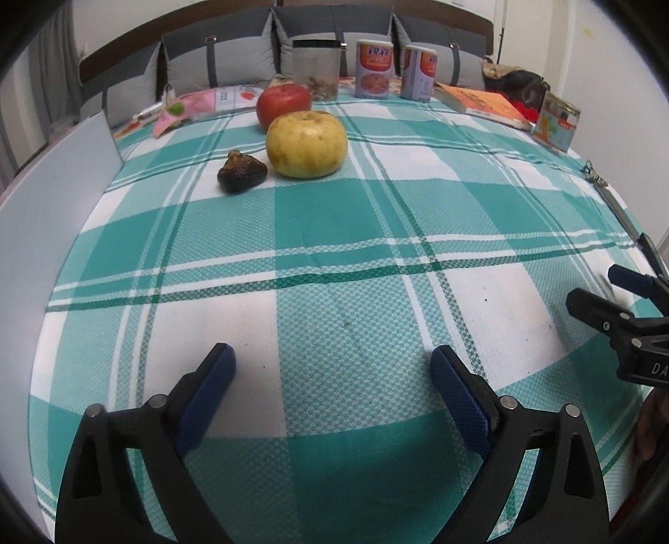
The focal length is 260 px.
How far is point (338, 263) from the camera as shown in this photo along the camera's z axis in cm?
14.7

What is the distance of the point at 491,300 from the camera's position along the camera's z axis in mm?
131

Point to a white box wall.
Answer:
[50, 201]

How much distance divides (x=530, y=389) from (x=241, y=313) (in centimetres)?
16.1

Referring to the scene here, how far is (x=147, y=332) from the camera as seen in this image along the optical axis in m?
0.118

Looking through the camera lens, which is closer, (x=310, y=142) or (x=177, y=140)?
(x=310, y=142)

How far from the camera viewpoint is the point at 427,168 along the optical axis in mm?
220

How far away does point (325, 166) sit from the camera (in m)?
0.188

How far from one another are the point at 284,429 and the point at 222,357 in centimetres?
4.0

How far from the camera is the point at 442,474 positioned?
78 mm

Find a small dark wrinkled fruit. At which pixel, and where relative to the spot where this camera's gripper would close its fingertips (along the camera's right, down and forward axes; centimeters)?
(241,173), offset (-6.9, -11.5, 5.0)

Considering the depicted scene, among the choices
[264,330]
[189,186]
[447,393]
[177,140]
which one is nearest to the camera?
[447,393]

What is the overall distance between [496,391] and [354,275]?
0.324 ft

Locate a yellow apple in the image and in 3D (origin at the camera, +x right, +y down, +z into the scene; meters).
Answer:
(306, 144), at (-0.018, -0.095, 0.170)

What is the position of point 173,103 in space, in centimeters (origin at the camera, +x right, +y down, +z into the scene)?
(-27.2, -29.9, 30.8)

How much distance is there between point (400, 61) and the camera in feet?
3.072

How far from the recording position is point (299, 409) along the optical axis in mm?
99

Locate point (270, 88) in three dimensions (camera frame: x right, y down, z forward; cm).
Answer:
(-7.4, -22.8, 24.6)

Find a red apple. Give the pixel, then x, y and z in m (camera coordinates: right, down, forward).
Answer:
(283,105), at (-0.053, -0.191, 0.238)

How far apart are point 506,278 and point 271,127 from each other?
20.2 cm

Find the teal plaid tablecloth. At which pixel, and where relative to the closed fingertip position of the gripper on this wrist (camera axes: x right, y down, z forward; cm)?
[335, 251], offset (0.3, -5.0, 2.2)

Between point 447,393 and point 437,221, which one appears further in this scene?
point 437,221
